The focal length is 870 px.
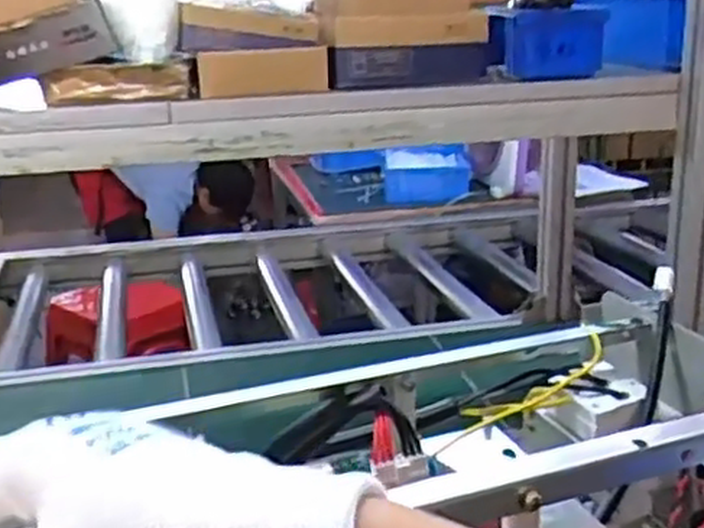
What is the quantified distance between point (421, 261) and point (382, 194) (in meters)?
0.398

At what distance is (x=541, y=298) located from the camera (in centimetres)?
134.0

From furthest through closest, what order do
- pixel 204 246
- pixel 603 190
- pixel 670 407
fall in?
pixel 603 190, pixel 204 246, pixel 670 407

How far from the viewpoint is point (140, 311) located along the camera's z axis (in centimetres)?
222.6

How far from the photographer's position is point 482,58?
0.946 m

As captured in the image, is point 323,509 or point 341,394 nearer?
point 323,509

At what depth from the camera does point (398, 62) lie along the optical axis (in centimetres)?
91.3

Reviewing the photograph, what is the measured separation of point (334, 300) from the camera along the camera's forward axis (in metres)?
2.068

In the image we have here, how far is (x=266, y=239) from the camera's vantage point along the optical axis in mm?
1979

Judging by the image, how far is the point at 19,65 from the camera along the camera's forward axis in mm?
817

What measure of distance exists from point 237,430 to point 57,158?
0.454m

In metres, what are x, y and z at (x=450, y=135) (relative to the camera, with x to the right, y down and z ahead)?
(0.107, -0.139, 0.941)

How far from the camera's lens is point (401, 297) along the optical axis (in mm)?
2158

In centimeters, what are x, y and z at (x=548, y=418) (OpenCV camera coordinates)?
(11.6, 9.1, 51.3)

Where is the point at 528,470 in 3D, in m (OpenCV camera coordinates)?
(0.097, 0.114, 0.483)

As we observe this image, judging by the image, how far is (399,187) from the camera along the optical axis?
6.636 feet

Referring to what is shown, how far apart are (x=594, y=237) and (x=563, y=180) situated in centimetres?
68.8

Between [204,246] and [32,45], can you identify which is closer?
[32,45]

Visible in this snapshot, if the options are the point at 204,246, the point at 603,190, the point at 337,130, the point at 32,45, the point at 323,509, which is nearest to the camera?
the point at 323,509

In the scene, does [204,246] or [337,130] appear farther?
[204,246]

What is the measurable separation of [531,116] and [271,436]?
57.9cm

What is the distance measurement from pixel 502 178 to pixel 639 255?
1.248 feet

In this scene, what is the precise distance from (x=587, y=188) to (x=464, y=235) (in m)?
0.511
